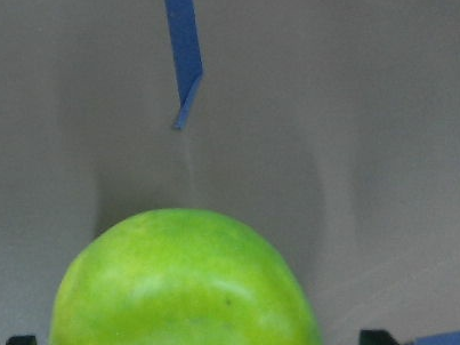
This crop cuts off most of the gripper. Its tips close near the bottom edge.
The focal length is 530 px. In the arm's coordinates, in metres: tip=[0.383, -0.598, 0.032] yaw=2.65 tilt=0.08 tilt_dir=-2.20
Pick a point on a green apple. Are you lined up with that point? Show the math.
Green apple: pixel (188, 325)
Going straight down, the gripper lands at: (194, 344)
Error right in the picture: about -0.003 m
Error up in the picture: about 0.013 m
Picture right, in the arm's axes = (cos(yaw), sin(yaw)) = (cos(2.65), sin(2.65)) = (-0.882, 0.472)
Picture up, in the arm's axes = (-sin(yaw), cos(yaw)) = (-0.472, -0.882)
Move = error right * picture right + error up * picture up = -0.003 * (-0.882, 0.472) + 0.013 * (-0.472, -0.882) = (-0.003, -0.013) m
Target = tip + move = (0.383, -0.598) + (-0.003, -0.013) = (0.380, -0.611) m
Length of the move = sqrt((-0.003)^2 + (-0.013)^2) = 0.013 m
Lined up (within 0.02 m)? 0.013 < 0.02, so yes
